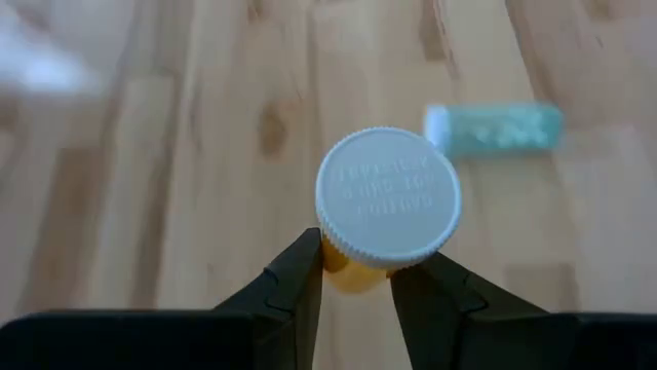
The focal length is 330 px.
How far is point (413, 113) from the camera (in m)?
0.20
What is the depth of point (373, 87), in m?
0.21
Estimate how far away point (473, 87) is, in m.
0.20
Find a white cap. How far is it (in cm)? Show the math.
Position in the image: (388, 197)
Edges: (315, 198), (460, 198)
Size in pixels = 460 - 315 = 145 px
Real size ≈ 2.8 cm
Distance = focal length × real size / size in pixels = 330 × 2.8 / 145 = 6.4 cm
